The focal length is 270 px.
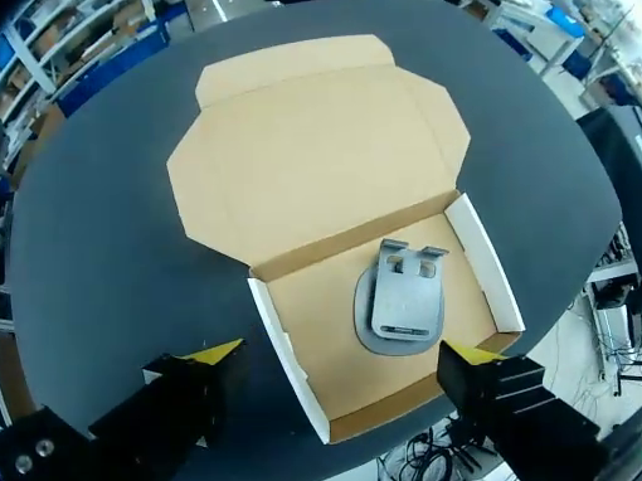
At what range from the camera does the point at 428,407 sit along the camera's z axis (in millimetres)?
198

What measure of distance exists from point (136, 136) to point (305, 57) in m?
0.262

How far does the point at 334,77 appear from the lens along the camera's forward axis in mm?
208

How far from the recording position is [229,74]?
188 mm

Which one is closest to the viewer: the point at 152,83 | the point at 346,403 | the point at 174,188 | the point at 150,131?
the point at 174,188

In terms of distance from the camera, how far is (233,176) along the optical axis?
0.631 ft

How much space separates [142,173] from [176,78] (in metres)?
0.180

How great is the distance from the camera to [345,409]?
200 mm

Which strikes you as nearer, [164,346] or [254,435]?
[254,435]

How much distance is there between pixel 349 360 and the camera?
21.4 centimetres

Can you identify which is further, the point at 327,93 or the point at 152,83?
the point at 152,83

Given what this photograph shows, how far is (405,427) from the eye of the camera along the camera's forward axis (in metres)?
0.193

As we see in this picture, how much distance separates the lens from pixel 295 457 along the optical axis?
186 millimetres

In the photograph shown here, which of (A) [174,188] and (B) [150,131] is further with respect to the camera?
(B) [150,131]

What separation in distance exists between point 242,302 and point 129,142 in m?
0.288

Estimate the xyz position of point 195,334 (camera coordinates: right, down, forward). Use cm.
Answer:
(-11.9, 8.6, 21.9)

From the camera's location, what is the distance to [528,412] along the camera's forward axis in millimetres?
42

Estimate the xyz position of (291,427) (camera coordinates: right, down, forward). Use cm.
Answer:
(-3.0, 16.7, 19.5)

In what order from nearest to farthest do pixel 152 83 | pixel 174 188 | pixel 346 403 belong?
1. pixel 174 188
2. pixel 346 403
3. pixel 152 83

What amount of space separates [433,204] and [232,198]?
177 mm

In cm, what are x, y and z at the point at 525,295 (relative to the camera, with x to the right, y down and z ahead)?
(22.8, 5.9, 22.8)

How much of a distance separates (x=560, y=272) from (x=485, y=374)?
310mm

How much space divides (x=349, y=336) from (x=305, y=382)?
0.056 metres
